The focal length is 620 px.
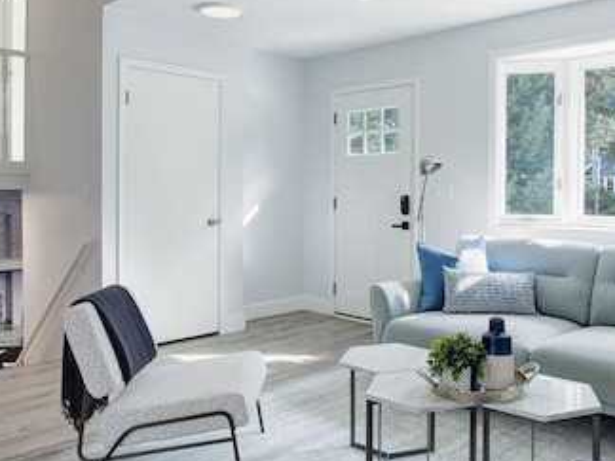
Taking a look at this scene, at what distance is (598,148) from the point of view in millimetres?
4018

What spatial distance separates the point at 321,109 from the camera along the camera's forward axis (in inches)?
230

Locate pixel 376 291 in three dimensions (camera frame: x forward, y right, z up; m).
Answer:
(3.81, 0.43, -0.37)

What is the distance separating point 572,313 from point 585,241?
65 cm

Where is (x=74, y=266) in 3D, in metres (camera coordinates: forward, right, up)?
(5.00, -1.71, -0.26)

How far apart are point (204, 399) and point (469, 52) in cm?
328

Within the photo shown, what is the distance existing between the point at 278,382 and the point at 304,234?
236cm

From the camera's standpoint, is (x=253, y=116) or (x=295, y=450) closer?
(x=295, y=450)

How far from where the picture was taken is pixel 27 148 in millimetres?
5745

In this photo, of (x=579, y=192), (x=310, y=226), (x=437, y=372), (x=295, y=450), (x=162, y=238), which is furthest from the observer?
(x=310, y=226)

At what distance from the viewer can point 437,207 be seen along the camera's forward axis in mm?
4825

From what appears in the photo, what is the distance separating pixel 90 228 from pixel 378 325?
2.32 metres

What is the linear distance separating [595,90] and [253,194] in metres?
3.01

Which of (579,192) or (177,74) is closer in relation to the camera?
(579,192)

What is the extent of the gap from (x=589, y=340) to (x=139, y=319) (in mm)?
2157

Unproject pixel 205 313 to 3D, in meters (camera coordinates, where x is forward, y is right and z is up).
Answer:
(5.12, -0.77, -0.65)

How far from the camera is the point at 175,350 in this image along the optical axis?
15.6 feet

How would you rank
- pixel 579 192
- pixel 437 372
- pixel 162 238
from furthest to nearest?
pixel 162 238
pixel 579 192
pixel 437 372

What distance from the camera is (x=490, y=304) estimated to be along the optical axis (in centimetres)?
365

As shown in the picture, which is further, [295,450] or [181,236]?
[181,236]

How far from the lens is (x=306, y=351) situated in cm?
461

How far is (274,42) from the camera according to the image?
5.29 metres

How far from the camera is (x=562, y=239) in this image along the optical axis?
4.03 metres
